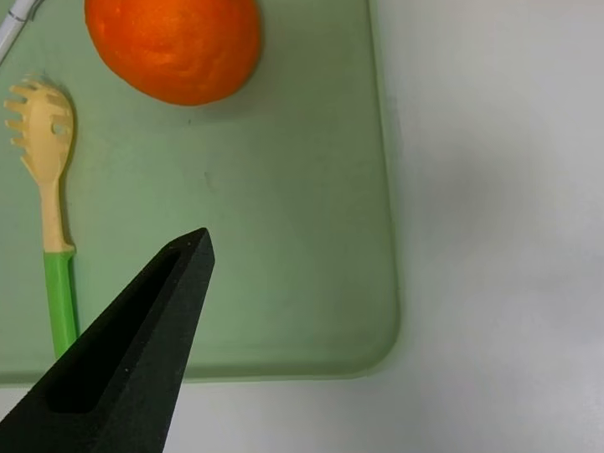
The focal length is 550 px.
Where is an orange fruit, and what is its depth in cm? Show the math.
Pixel: (171, 17)
Edges: (91, 36), (260, 36)
Apparent size = 260 − 91 = 169 px
Real size ≈ 7.6 cm
Distance from the camera = focal length × real size / apparent size = 550 × 7.6 / 169 = 24.7 cm
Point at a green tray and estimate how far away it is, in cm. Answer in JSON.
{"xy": [256, 166], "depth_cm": 30.0}
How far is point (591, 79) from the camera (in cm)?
25.3
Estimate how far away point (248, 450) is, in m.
0.318
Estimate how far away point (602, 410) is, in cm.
26.4
